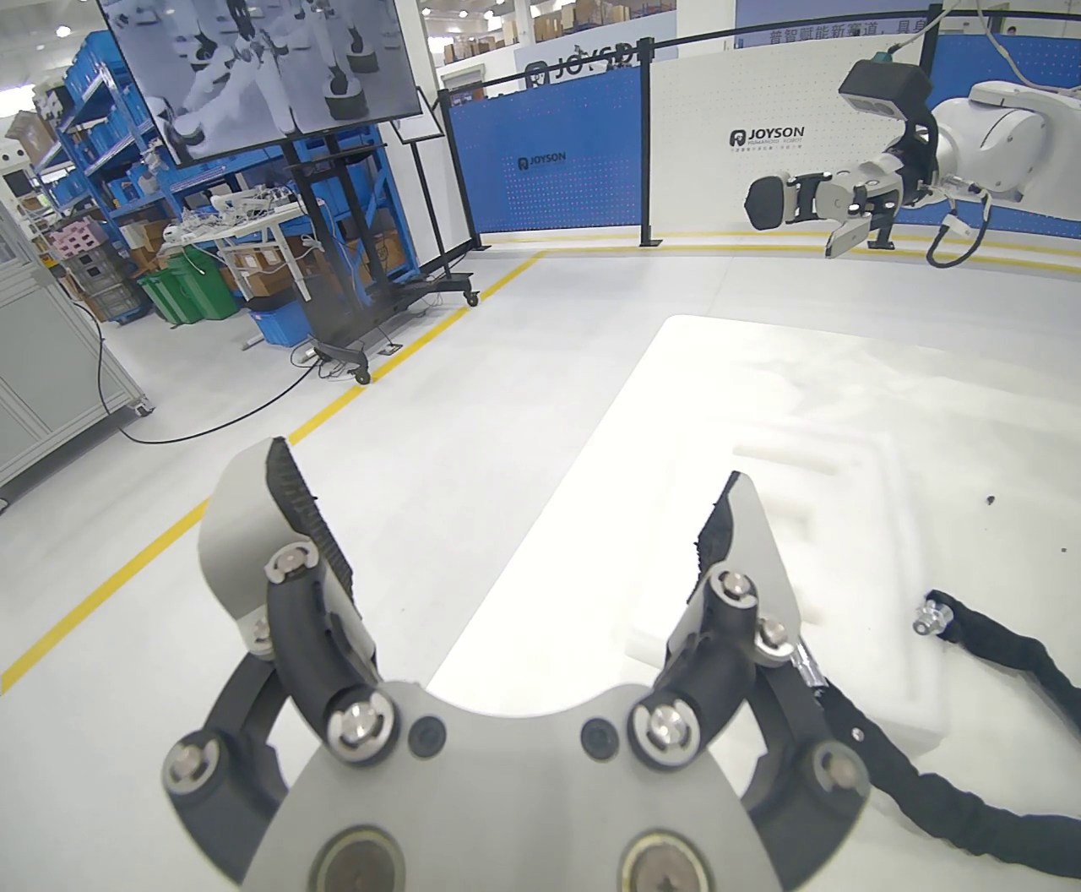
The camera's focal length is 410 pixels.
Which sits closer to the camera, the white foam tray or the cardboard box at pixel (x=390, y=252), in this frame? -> The white foam tray.
